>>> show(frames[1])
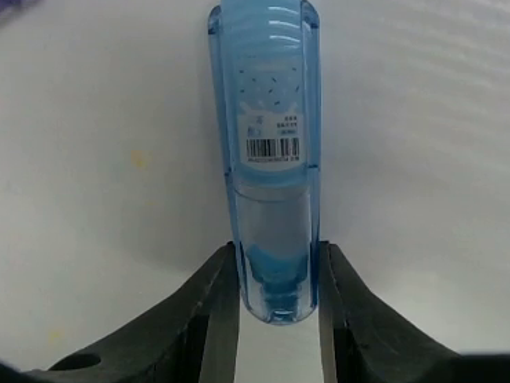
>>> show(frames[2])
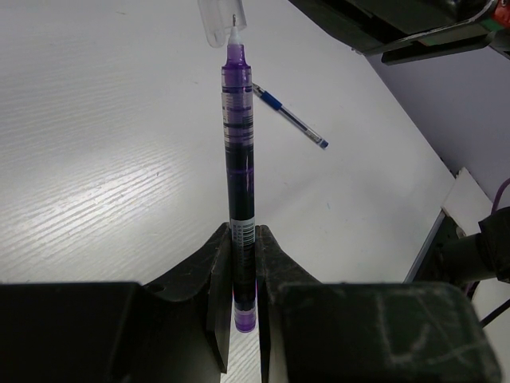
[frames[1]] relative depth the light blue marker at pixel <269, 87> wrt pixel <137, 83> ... -0.9 inches
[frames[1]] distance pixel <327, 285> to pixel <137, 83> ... 3.0 inches
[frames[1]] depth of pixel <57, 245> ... 6.8 inches
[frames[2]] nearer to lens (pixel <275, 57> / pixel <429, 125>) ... pixel <275, 57>
